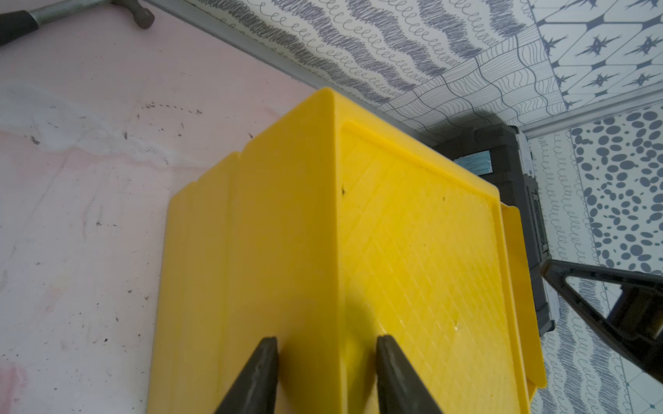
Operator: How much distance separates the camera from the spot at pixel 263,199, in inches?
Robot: Roughly 4.5 in from the viewpoint.
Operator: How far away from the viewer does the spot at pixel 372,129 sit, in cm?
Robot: The spot at pixel 372,129 sits about 10.9 cm away.
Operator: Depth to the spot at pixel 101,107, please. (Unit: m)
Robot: Around 0.225 m.
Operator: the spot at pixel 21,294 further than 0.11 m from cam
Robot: Yep
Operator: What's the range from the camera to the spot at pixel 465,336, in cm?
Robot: Estimated at 13.7 cm.
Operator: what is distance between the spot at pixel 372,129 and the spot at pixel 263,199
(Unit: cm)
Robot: Somewhere around 5.4 cm.
